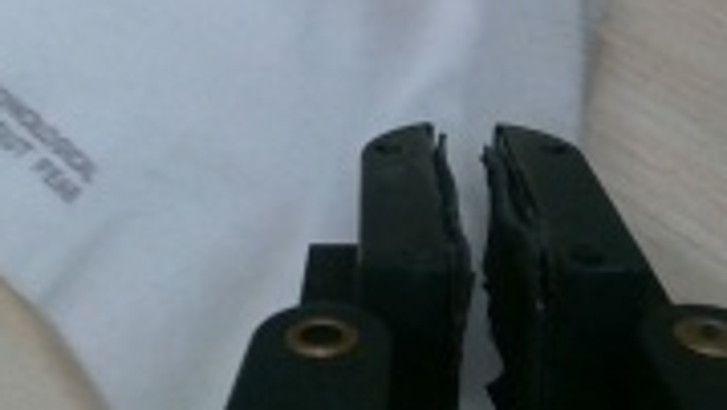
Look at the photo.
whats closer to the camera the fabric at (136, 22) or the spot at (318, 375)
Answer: spot at (318, 375)
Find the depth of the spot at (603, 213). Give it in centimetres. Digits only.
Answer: 8.1
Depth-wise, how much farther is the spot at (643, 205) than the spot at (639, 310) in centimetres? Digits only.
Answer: 4.8
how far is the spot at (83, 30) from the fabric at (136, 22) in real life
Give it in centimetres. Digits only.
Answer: 0.9
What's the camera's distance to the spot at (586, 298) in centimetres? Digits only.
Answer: 7.3
